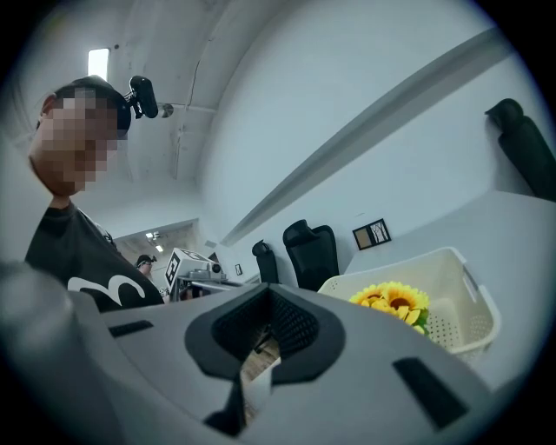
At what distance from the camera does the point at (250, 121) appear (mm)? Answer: 1064 mm
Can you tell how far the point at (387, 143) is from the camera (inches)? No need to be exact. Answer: 22 in
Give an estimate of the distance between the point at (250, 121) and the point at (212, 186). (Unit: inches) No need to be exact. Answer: 48 in
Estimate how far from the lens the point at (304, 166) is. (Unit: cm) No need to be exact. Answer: 91 cm
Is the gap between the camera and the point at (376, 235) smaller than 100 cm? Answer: yep
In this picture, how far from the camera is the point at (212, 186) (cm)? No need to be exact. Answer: 192 cm
